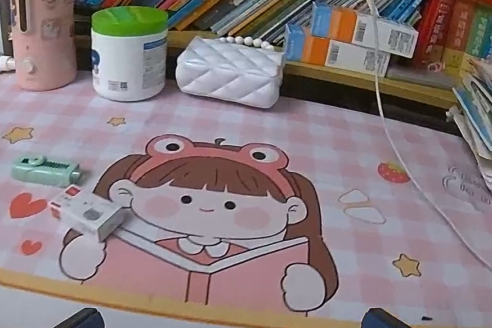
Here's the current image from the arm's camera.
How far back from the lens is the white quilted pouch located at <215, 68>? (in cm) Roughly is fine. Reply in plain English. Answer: The depth of the white quilted pouch located at <215, 68> is 47 centimetres.
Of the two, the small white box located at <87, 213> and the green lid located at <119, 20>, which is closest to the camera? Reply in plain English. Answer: Of the small white box located at <87, 213> and the green lid located at <119, 20>, nearest the camera position is the small white box.
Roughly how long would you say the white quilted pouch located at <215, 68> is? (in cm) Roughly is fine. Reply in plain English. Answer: Measured end to end, the white quilted pouch located at <215, 68> is approximately 12 centimetres.
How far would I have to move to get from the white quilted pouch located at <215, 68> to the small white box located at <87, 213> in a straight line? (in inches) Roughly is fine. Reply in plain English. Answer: The vector from the white quilted pouch located at <215, 68> to the small white box located at <87, 213> has a length of 10 inches.
